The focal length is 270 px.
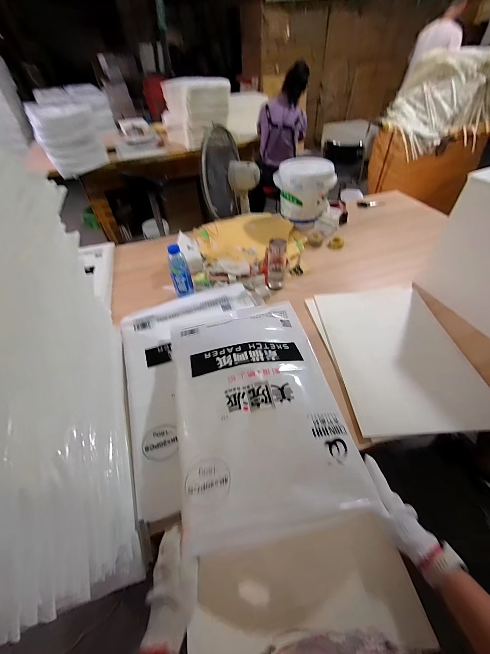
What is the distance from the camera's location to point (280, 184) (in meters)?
1.219

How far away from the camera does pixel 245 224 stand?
1.321 m

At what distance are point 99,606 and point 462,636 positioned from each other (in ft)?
3.868

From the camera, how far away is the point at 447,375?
769 mm

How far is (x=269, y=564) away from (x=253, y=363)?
1.205ft

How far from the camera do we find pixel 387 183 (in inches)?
76.03

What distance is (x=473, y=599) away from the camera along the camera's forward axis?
0.361 metres

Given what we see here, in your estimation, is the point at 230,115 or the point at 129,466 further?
the point at 230,115

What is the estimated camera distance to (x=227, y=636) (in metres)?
0.399

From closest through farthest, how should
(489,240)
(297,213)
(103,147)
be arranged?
1. (489,240)
2. (297,213)
3. (103,147)

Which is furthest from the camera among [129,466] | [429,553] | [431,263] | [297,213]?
[297,213]

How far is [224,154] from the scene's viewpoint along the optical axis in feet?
4.294

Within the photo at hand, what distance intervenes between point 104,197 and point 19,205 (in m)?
2.262

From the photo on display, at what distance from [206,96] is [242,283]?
1857mm

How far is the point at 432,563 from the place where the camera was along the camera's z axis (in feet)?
1.308

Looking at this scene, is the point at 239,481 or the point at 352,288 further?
the point at 352,288

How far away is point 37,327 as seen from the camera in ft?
1.305

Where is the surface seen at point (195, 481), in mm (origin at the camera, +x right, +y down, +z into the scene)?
(-89, 275, 477)

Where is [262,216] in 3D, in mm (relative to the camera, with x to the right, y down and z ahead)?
(92, -564, 1370)

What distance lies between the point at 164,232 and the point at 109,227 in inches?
20.50

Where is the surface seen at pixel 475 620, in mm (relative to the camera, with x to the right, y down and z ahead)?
(304, 387, 353)

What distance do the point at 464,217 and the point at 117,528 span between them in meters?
1.145
